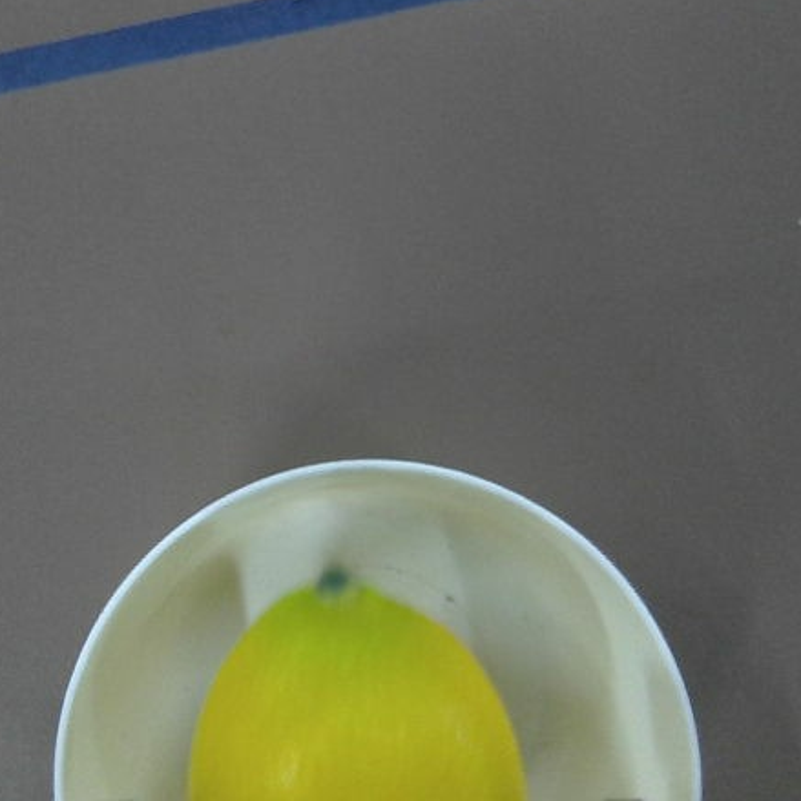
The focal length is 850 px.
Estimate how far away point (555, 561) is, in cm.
18.0
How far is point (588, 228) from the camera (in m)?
0.201
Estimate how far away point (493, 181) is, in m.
0.202
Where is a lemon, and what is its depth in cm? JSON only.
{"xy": [356, 703], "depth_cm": 15.7}
